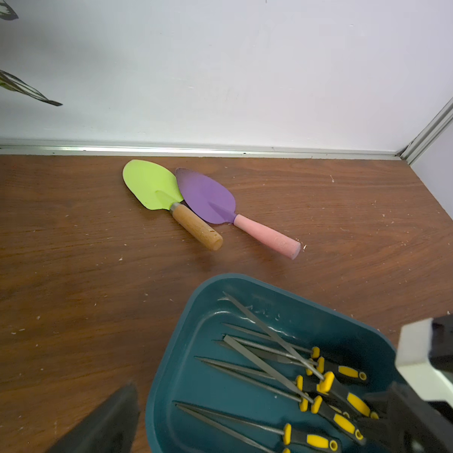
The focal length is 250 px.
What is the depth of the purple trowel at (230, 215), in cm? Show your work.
True size ≈ 19.0 cm
Opposite edges: (175, 174), (279, 252)
Size in the image = √((279 − 175)² + (252 − 174)²) = 130 px
Depth = focal length × true size ÷ size in the image = 250 × 19.0 ÷ 130 = 36.5 cm
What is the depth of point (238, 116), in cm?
43.9
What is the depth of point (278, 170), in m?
0.491
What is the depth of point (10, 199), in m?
0.301
